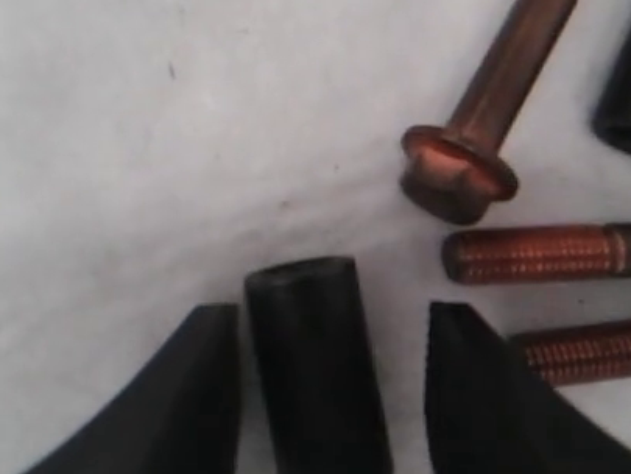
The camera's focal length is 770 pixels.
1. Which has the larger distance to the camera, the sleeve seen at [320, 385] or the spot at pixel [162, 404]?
The sleeve seen at [320, 385] lies farther out.
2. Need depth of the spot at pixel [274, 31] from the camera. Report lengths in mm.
Maybe 123 mm.
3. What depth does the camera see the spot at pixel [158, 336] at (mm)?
I'd estimate 122 mm.
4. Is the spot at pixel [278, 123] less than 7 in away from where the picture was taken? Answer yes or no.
yes
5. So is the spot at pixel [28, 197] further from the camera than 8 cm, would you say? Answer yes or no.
yes
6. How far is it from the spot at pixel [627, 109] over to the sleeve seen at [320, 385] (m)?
Around 0.065 m, point to point.
